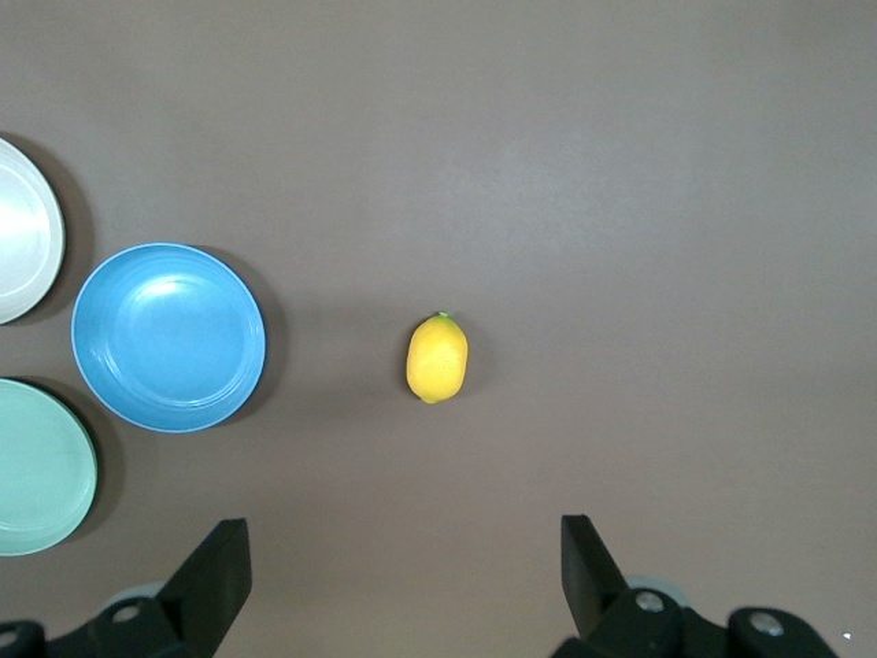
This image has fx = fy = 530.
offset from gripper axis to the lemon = 0.5 inches to the right, 0.1 inches up.
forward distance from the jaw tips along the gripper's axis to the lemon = 13.9 inches.
